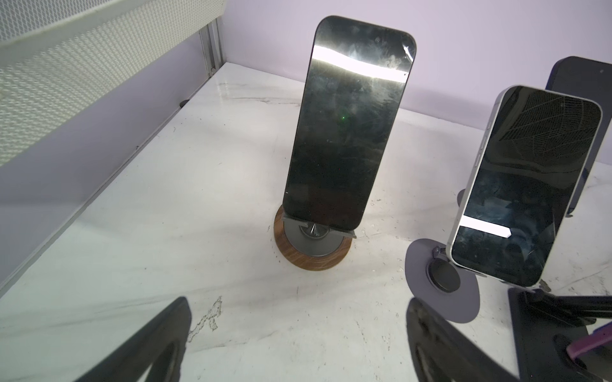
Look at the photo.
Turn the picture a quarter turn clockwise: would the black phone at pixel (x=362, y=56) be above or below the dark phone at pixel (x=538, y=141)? Above.
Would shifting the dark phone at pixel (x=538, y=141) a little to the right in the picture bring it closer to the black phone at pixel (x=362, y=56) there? No.
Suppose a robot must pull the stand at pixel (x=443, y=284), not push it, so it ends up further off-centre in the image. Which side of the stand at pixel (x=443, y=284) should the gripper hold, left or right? Right.
